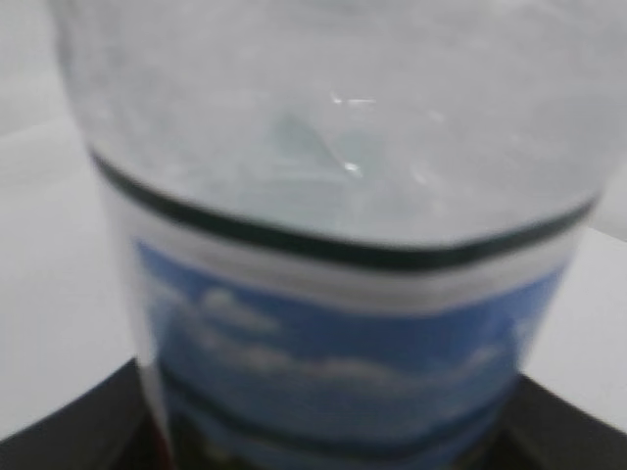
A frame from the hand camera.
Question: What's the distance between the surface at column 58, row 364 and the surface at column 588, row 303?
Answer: Approx. 291 mm

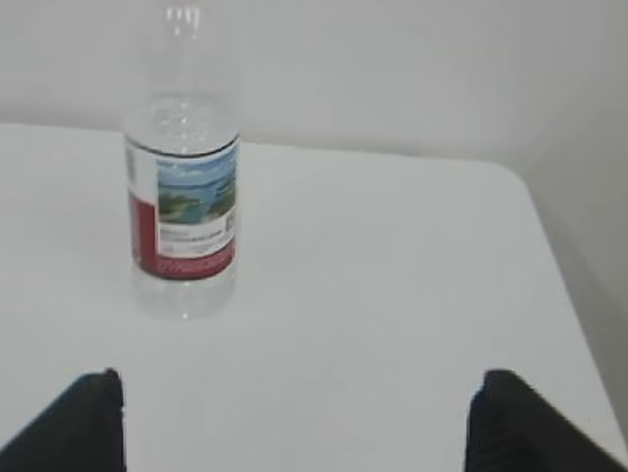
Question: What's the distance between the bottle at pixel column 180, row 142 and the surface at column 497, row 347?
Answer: Approx. 235 mm

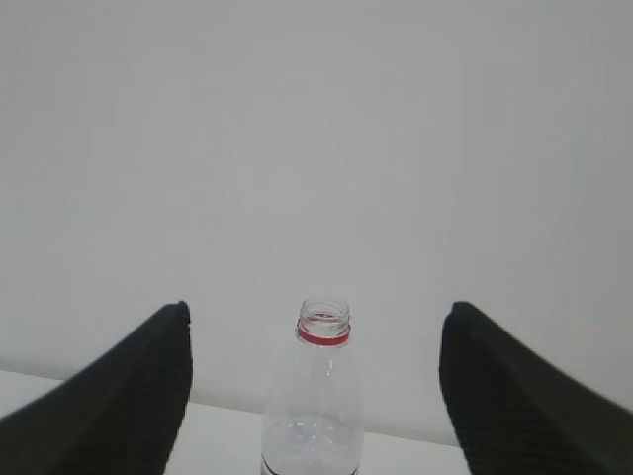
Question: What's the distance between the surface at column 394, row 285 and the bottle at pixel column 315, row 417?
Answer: Approx. 216 mm

